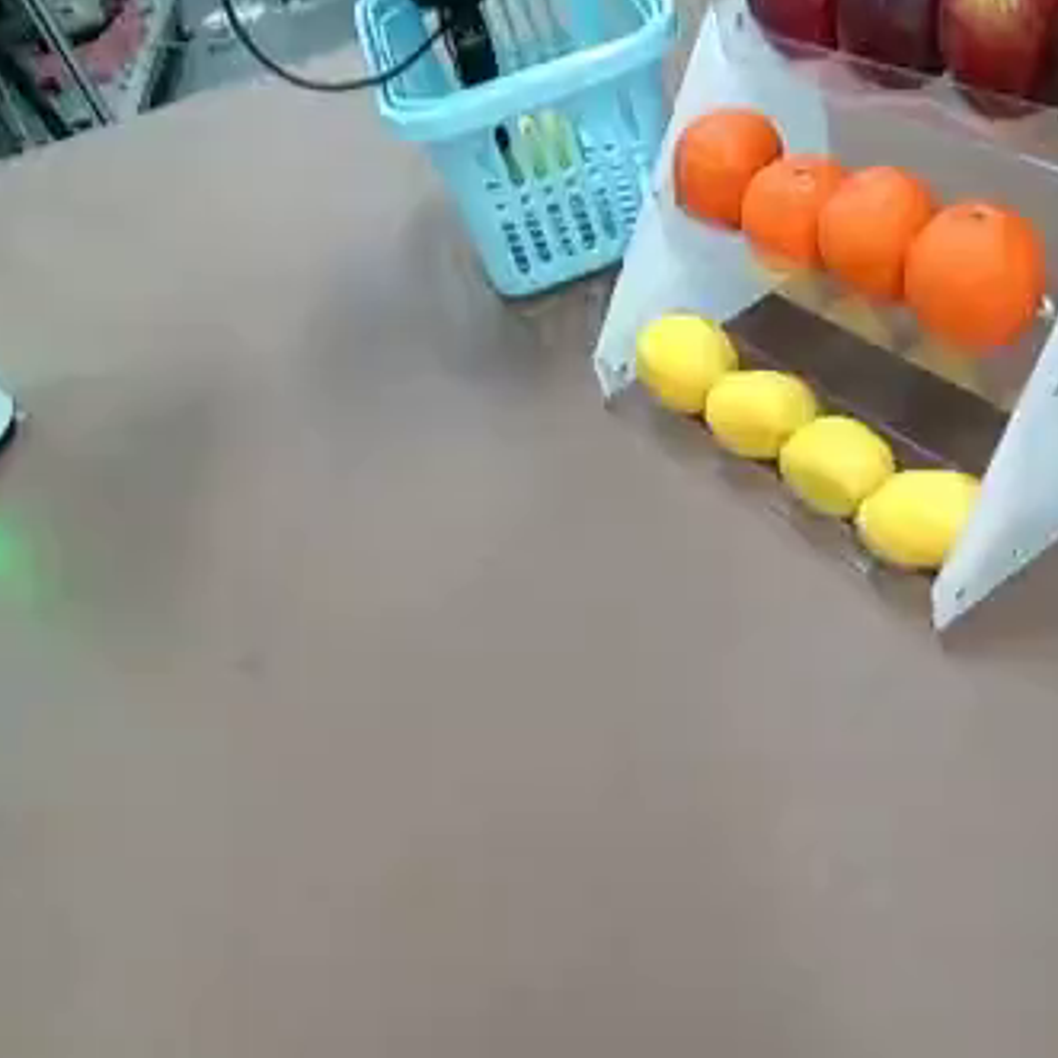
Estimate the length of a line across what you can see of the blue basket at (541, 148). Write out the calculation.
Real size ≈ 21.9 cm
Edge pixels: (461, 214), (674, 1)
Size in pixels = √((674 - 461)² + (214 - 1)²) = 301 px
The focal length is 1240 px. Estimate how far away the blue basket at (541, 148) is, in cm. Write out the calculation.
Distance from the camera = focal length × real size / size in pixels = 1240 × 21.9 / 301 = 90.2 cm
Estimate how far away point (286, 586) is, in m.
0.845
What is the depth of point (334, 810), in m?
0.701
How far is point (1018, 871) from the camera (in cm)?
58.1
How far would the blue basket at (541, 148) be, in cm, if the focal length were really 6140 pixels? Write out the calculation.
Distance from the camera = focal length × real size / size in pixels = 6140 × 21.9 / 301 = 446.7 cm
